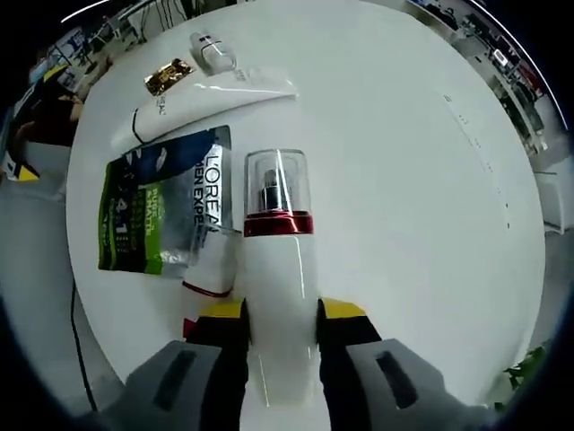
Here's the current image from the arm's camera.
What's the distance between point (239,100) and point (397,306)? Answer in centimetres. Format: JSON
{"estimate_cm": 22.2}
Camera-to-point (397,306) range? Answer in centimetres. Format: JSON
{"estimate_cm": 11.9}
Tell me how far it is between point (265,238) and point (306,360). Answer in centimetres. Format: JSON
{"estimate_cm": 7.1}
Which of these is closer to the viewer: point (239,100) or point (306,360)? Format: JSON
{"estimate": "point (306,360)"}
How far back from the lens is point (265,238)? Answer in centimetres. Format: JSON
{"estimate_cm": 9.2}
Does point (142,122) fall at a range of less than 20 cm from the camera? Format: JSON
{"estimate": true}
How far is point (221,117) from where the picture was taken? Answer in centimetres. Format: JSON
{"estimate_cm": 14.8}
